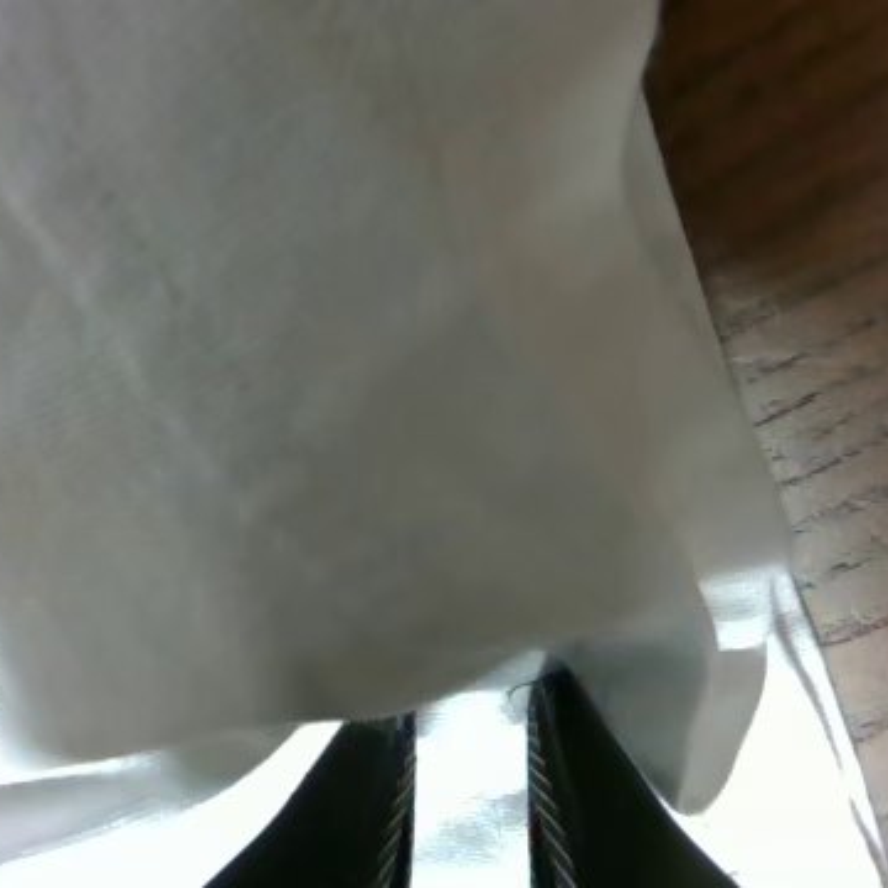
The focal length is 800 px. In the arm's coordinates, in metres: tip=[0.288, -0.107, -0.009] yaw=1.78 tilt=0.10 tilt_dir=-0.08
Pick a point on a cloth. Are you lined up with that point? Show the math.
Cloth: at (215, 418)
Spot straight below the gripper: (468, 706)
Gap right in the picture ≈ -0.024 m
Gap up in the picture ≈ 0.042 m
Picture right, in the arm's axes = (cos(yaw), sin(yaw)) = (cos(1.78), sin(1.78)) = (-0.208, 0.978)
Picture up, in the arm's axes = (-sin(yaw), cos(yaw)) = (-0.978, -0.208)
Move = gap right × picture right + gap up × picture up = -0.024 × (-0.208, 0.978) + 0.042 × (-0.978, -0.208) = (-0.036, -0.032) m
Goal = tip + move = (0.288, -0.107) + (-0.036, -0.032) = (0.252, -0.139) m
Distance to move = √((-0.036)² + (-0.032)²) = 0.048 m
Lined up (within 0.02 m)? 0.048 ≥ 0.02, so no
